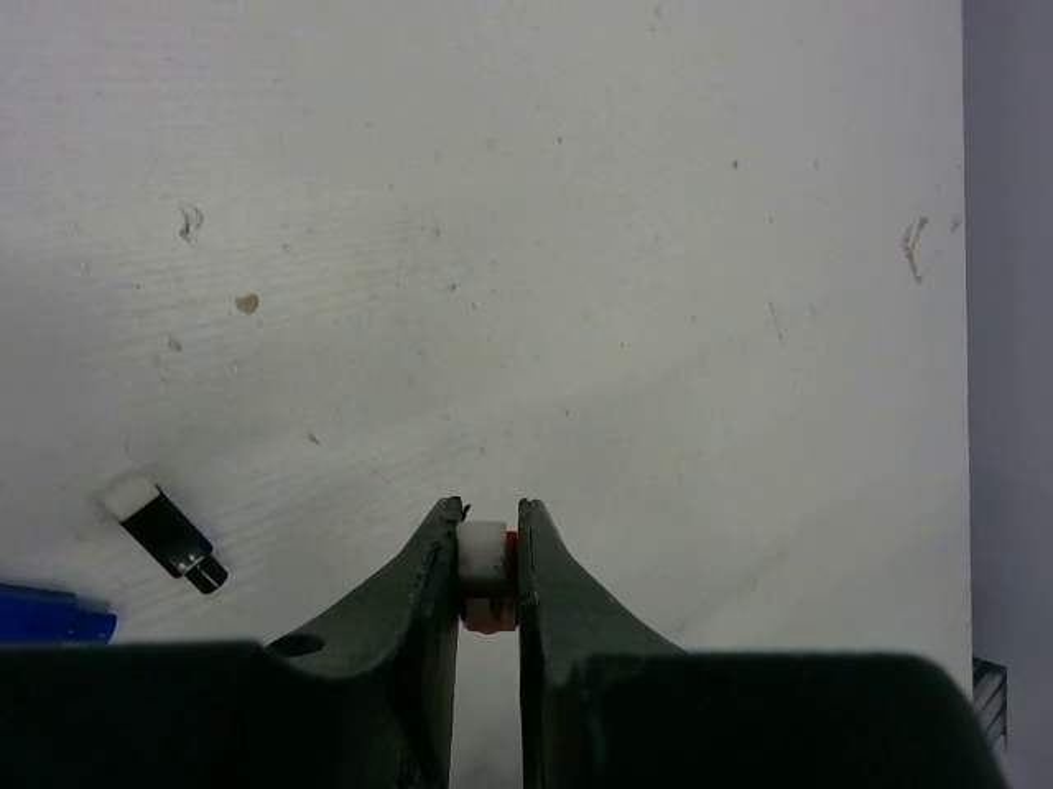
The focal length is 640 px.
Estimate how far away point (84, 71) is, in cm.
16.5
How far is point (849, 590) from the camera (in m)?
0.44
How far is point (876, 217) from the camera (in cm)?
41.5
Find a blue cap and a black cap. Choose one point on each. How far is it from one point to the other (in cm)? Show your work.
Blue cap: pixel (40, 617), depth ≈ 16.3 cm
Black cap: pixel (165, 530), depth ≈ 17.7 cm
Difference across the image ≈ 3.1 cm
Depth difference = 17.7 − 16.3 = 1.4 cm
Distance = √(difference across the image² + depth difference²) = √(3.1² + 1.4²) = 3.4 cm
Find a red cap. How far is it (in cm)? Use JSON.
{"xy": [487, 572], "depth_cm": 11.8}
